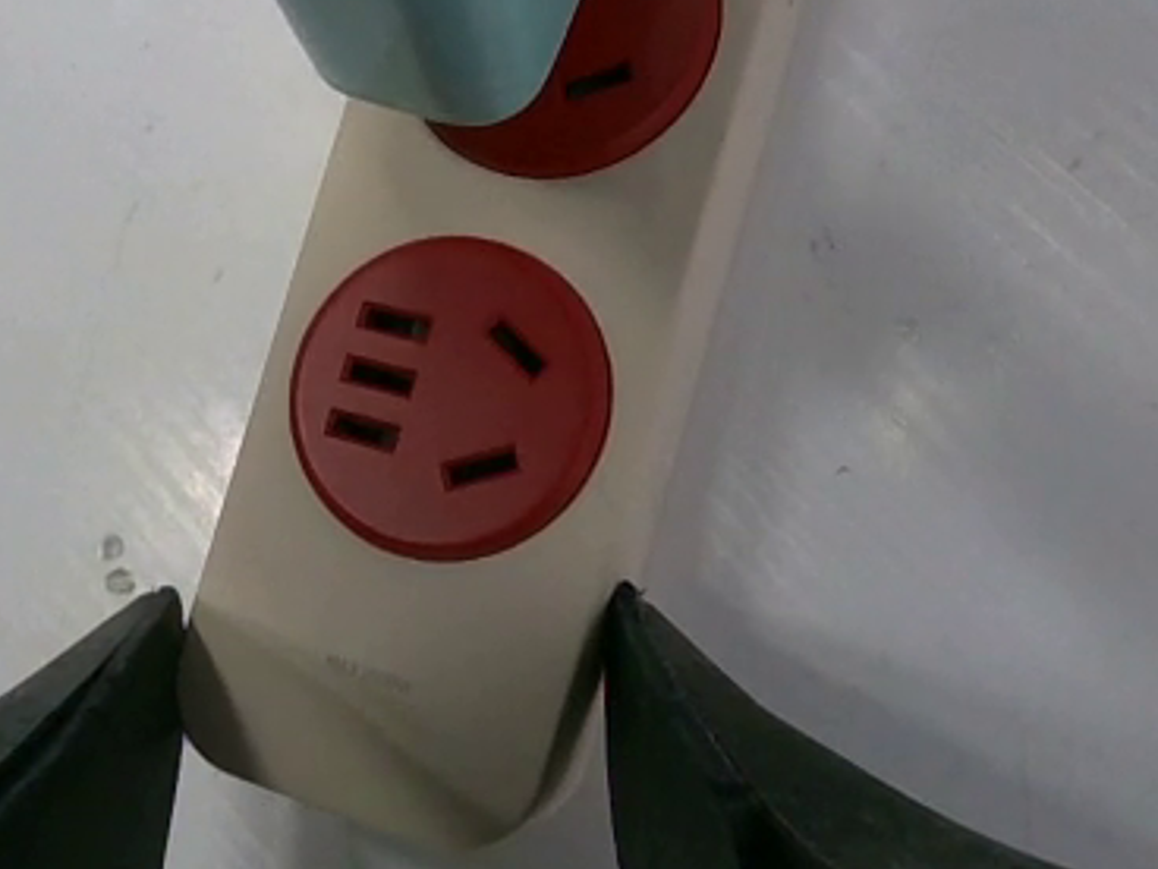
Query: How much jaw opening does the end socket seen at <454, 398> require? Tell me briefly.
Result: Around 0.035m across.
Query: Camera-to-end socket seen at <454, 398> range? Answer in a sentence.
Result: The camera is 0.133m from the end socket seen at <454, 398>.
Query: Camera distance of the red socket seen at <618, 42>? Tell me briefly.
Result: 0.134m, roughly.
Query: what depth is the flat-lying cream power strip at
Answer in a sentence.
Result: I'd say 0.136m.
